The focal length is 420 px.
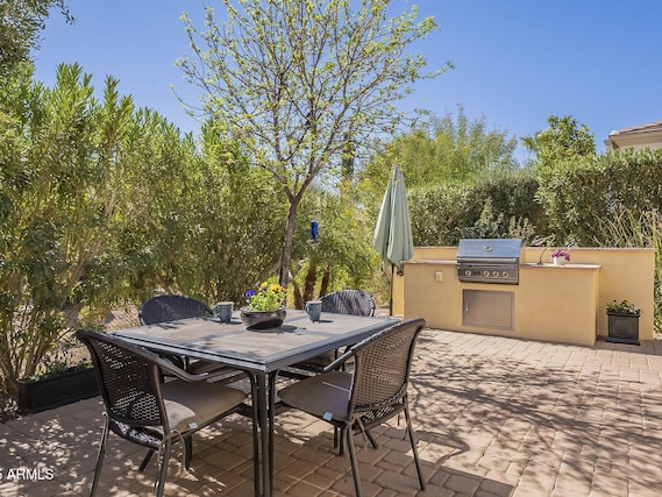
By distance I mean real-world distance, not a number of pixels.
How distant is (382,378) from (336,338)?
0.47m

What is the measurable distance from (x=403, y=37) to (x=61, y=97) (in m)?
4.13

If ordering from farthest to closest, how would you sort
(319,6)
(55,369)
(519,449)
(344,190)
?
(344,190)
(319,6)
(55,369)
(519,449)

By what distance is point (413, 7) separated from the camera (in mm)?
5554

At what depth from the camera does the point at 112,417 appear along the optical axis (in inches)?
88.0

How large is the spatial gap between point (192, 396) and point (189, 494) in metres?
0.54

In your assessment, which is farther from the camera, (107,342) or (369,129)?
(369,129)

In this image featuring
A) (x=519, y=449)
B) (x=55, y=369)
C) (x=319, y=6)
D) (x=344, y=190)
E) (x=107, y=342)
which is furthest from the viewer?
(x=344, y=190)

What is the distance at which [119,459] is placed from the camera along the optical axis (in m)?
2.79

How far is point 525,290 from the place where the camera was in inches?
243

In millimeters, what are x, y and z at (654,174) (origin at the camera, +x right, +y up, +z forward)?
(5782, 1332, 7359)

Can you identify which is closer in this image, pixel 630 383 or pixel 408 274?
pixel 630 383

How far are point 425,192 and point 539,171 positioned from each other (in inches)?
100

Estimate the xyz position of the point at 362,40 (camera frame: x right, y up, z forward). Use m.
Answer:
(0.43, 2.80, 5.65)

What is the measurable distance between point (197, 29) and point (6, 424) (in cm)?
501

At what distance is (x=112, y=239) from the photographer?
4.37 m

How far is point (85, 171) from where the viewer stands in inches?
148

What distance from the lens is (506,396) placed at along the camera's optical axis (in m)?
3.87

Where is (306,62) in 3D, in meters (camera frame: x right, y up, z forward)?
(-0.33, 2.50, 5.66)

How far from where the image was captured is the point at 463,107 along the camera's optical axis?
1912 cm

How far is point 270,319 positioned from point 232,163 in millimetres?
3511

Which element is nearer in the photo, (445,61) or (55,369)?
(55,369)

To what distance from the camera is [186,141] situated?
18.3ft
